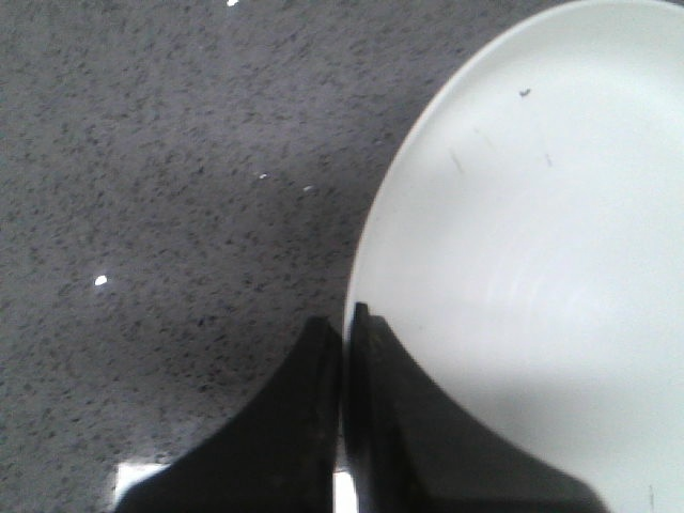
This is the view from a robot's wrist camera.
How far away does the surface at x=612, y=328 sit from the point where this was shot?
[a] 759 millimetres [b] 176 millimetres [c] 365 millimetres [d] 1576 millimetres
[b]
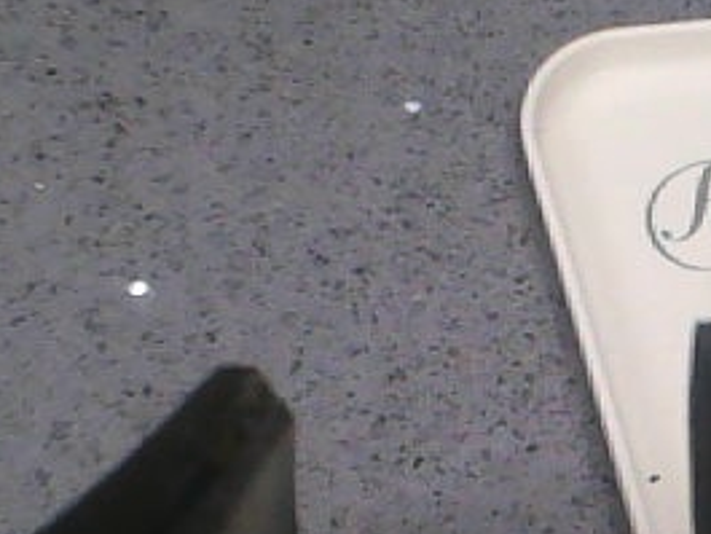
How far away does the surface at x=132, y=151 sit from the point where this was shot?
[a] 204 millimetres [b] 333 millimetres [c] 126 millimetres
[b]
